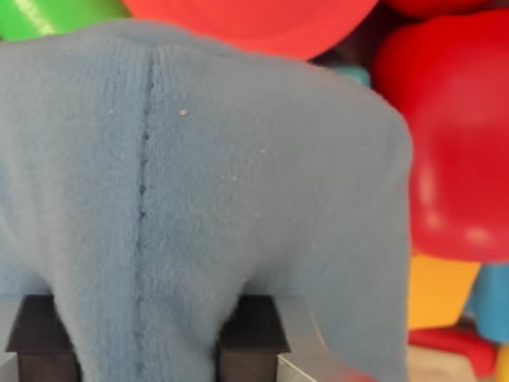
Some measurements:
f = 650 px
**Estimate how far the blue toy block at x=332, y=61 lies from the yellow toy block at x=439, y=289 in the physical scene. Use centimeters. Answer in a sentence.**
That's roughly 8.2 centimeters.

